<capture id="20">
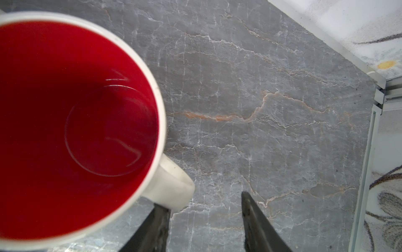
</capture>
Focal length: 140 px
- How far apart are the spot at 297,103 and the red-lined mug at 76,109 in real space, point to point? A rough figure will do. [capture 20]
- 24 centimetres
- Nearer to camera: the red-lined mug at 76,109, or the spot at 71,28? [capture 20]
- the spot at 71,28
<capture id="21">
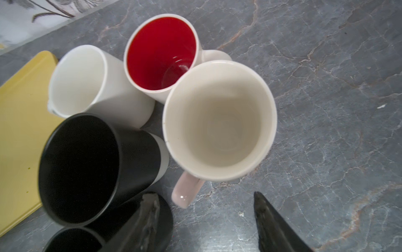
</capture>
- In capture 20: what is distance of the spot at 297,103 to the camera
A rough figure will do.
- 19 centimetres
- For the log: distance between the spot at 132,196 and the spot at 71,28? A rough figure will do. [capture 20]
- 7 centimetres
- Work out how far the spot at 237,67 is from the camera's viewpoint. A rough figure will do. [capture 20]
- 17 centimetres
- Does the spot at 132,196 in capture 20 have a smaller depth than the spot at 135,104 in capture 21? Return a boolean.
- true
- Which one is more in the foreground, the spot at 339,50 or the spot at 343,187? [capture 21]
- the spot at 343,187
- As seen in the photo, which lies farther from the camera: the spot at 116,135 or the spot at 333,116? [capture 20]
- the spot at 333,116
